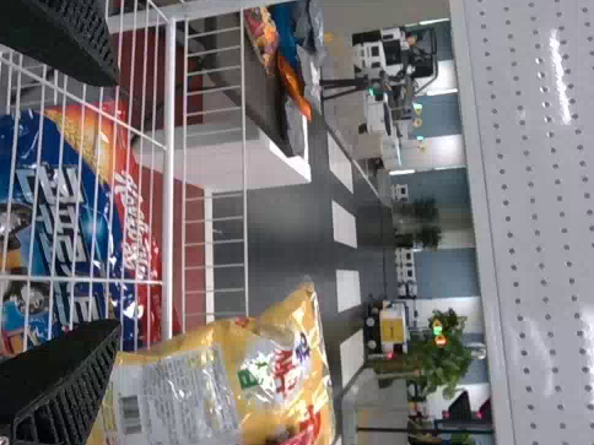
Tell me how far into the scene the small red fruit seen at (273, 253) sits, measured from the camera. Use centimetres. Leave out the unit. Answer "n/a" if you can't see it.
n/a
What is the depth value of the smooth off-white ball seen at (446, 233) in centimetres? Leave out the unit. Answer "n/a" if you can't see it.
n/a
Point to a yellow bag. Answer "n/a" if you can't see it.
(200, 399)
